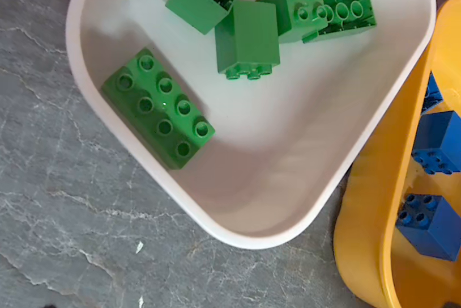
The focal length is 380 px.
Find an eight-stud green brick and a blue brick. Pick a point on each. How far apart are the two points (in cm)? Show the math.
Eight-stud green brick: at (144, 93), depth ≈ 21.9 cm
Blue brick: at (445, 138), depth ≈ 31.6 cm
Offset across the image ≈ 22.5 cm
Depth offset = 31.6 - 21.9 = 9.7 cm
Total distance = √(offset across the image² + depth offset²) = √(22.5² + 9.7²) = 24.5 cm
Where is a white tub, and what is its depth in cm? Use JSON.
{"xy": [294, 121], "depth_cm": 28.6}
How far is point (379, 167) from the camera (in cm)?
26.7
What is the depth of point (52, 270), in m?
0.207
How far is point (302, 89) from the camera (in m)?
0.295
